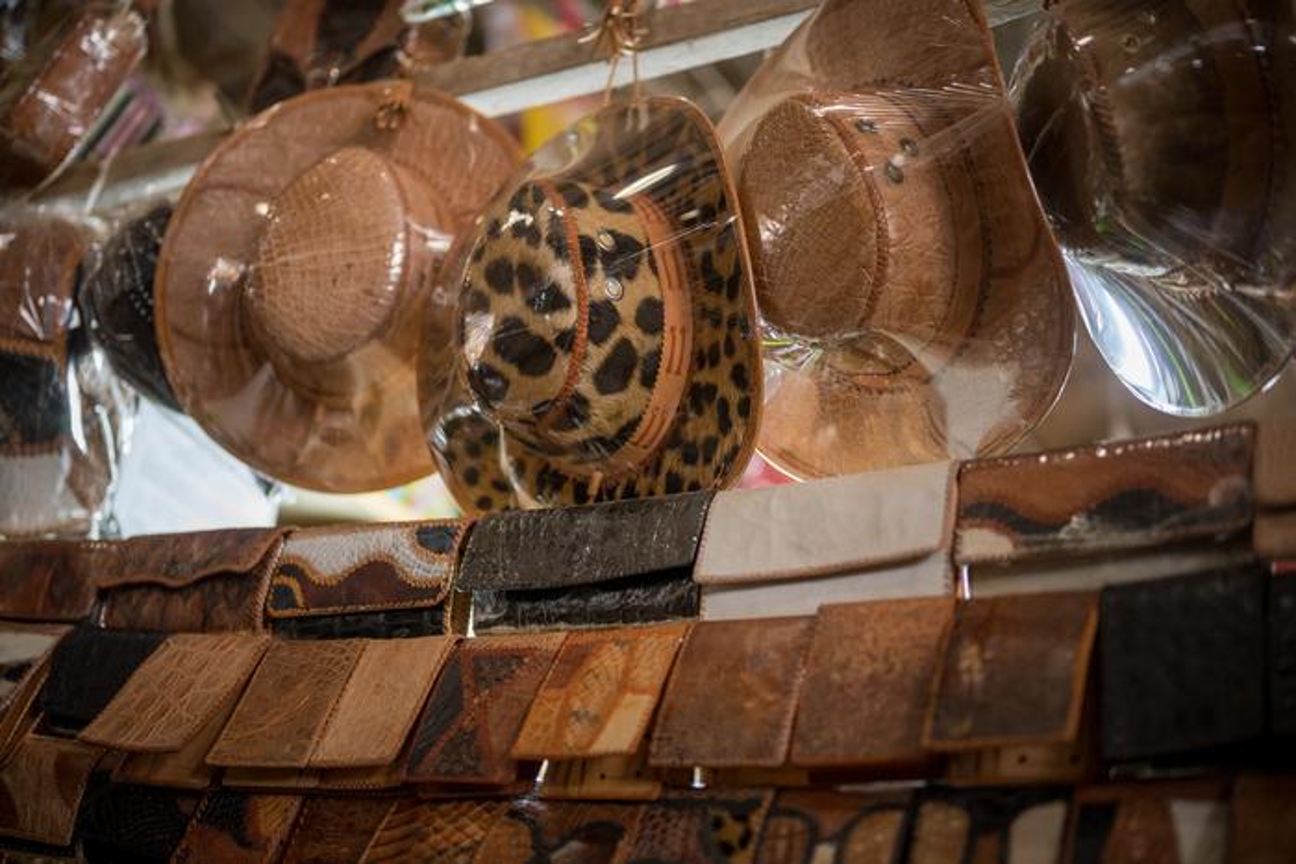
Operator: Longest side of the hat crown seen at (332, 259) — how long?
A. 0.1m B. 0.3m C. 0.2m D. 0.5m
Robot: C. 0.2m
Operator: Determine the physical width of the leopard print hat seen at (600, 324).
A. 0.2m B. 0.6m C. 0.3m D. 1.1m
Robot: C. 0.3m
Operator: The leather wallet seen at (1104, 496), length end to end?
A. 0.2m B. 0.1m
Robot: A. 0.2m
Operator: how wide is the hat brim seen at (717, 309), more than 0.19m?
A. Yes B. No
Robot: A. Yes
